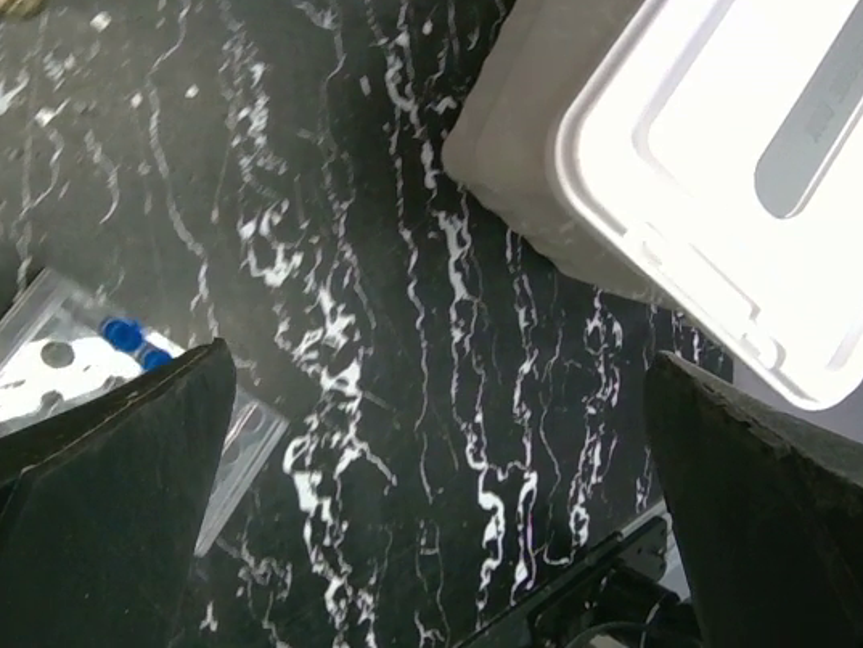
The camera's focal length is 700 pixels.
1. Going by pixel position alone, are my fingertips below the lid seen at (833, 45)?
Yes.
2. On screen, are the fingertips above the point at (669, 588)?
Yes.
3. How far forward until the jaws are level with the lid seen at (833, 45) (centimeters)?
Still 23.1 cm.
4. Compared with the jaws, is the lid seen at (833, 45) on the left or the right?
Right.
